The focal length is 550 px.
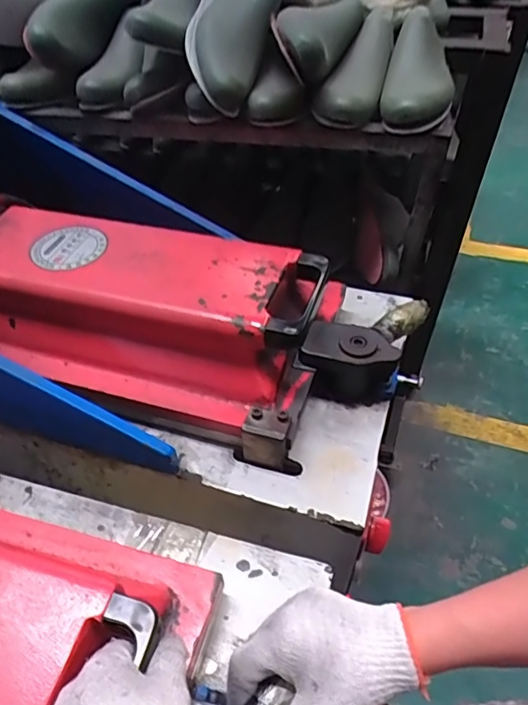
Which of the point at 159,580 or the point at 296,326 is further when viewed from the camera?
the point at 296,326

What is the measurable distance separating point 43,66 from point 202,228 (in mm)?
324

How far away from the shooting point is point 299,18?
719 millimetres

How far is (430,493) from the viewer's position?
1576 millimetres

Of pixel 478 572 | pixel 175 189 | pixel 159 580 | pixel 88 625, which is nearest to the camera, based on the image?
pixel 88 625

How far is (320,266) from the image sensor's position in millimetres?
692

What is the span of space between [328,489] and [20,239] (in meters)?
0.50

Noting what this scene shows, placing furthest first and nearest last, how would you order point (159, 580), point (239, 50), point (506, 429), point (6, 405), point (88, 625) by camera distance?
point (506, 429) → point (239, 50) → point (6, 405) → point (159, 580) → point (88, 625)

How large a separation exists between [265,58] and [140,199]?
0.26 meters

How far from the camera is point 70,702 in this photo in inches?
12.00

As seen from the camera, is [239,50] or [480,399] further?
[480,399]

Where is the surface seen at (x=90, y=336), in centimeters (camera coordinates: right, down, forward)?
(-21.6, -1.9, 67.1)

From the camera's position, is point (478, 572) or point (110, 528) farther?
point (478, 572)

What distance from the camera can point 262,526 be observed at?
0.62 m

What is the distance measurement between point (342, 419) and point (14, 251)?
1.526 ft

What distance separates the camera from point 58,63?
82.9cm

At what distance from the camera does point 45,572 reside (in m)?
0.39

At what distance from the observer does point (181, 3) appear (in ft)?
2.74

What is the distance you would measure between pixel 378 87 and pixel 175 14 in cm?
31.8

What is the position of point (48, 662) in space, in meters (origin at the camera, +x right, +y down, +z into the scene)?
(-0.145, 0.209, 0.343)

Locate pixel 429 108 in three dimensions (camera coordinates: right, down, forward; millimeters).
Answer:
(207, -305, 742)

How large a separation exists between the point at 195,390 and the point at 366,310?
318mm

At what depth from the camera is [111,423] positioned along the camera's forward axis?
22.90 inches
